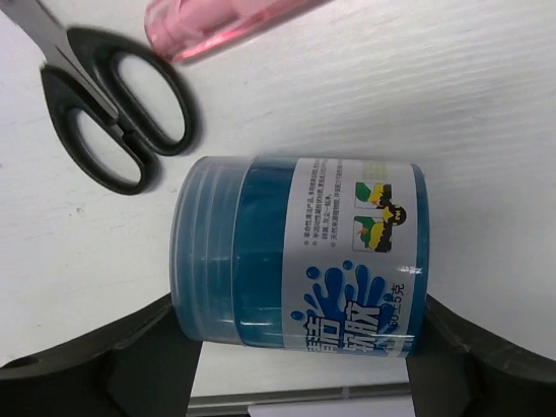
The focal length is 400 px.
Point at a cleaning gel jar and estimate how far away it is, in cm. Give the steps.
Location: (300, 254)
Endpoints: (172, 245), (427, 261)
Apparent size = √((427 − 172)² + (261 − 245)²) = 256 px
Real size ≈ 7.0 cm
Depth = focal length × real size ÷ apparent size = 400 × 7.0 ÷ 256 = 10.9 cm
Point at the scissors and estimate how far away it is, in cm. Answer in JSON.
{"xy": [79, 75], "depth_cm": 16.2}
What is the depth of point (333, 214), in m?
0.106
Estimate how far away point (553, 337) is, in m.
0.191
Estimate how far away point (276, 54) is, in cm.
15.0
